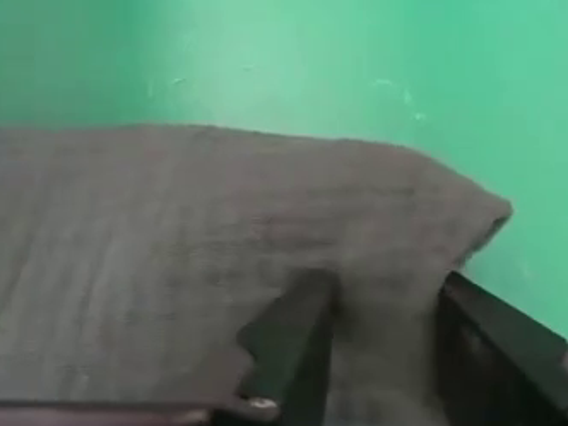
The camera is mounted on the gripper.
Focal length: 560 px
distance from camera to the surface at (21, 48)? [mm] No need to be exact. About 197 millimetres.
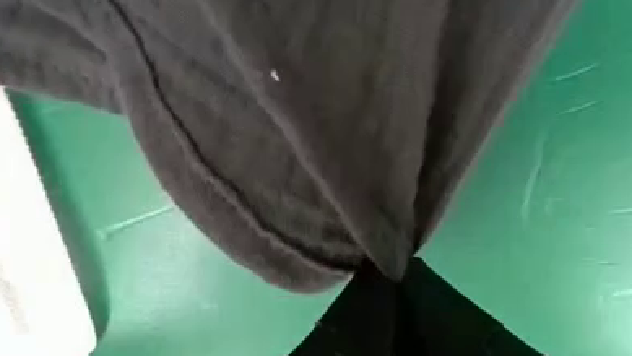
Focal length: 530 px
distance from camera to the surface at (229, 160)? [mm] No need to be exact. About 121 millimetres.
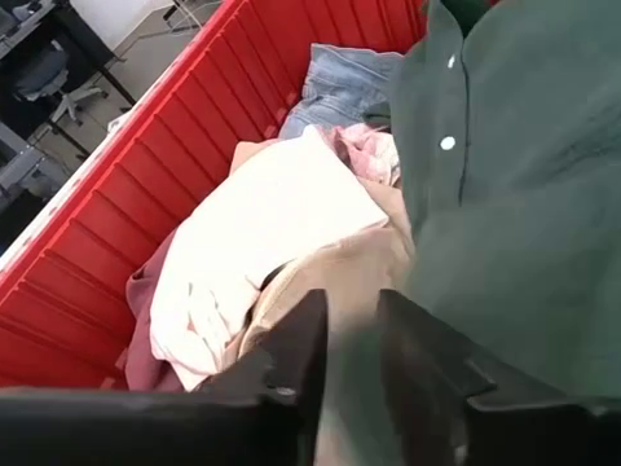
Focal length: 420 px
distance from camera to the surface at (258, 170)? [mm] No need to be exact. About 374 millimetres.
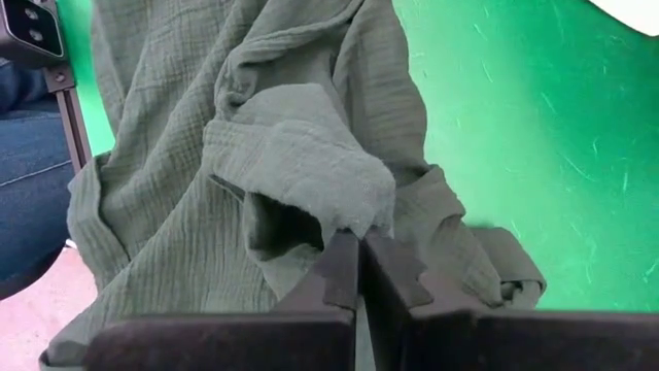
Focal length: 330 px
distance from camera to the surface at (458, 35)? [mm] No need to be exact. About 281 millimetres.
